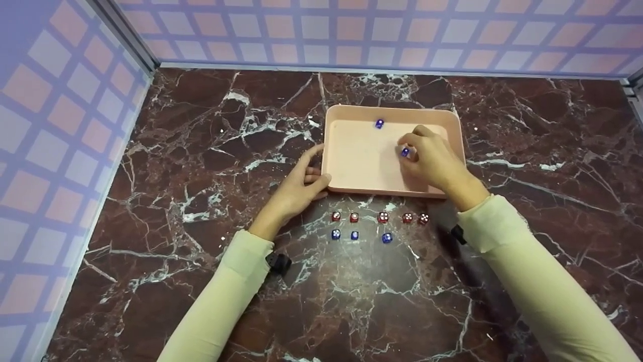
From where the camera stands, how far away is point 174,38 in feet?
2.05

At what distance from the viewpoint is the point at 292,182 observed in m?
0.43

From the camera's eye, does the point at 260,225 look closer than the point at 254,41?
Yes

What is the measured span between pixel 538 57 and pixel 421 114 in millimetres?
326

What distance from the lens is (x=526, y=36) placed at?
0.57 metres

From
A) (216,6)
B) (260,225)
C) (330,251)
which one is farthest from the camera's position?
(216,6)

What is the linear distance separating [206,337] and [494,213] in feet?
1.38

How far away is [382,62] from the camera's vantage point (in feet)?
2.12

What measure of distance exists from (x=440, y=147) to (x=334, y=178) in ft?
0.66

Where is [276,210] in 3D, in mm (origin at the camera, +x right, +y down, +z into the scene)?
(-72, 38, 400)

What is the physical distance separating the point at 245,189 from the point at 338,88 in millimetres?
319

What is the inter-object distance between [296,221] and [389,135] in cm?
26.8

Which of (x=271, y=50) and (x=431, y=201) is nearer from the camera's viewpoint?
(x=431, y=201)

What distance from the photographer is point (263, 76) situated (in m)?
0.64

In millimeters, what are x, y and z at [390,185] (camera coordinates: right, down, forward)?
(131, -2, 521)

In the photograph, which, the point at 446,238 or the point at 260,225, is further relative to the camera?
the point at 446,238

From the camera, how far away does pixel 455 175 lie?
1.360 ft

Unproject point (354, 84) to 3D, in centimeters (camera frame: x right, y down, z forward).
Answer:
(7.2, -24.1, 62.3)

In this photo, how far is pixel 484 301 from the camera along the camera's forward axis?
1.456 feet

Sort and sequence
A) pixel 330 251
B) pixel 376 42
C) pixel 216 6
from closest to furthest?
pixel 330 251 < pixel 216 6 < pixel 376 42

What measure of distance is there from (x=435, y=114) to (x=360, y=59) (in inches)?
9.06

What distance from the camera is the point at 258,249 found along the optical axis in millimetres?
377

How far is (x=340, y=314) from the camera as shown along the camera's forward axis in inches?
17.22
